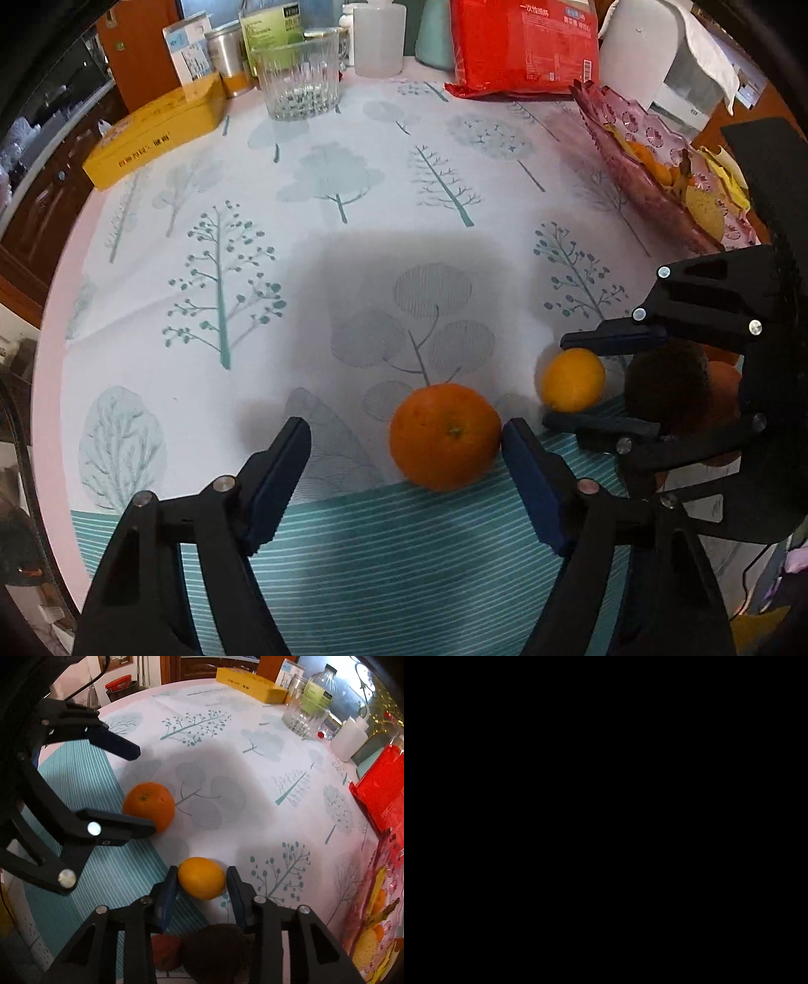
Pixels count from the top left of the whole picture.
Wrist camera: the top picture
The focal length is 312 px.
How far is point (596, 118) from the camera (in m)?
0.161
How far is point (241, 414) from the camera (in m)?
0.137
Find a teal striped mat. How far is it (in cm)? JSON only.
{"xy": [404, 544], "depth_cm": 12.1}
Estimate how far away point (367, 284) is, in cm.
16.7
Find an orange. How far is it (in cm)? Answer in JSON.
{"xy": [444, 435], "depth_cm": 10.7}
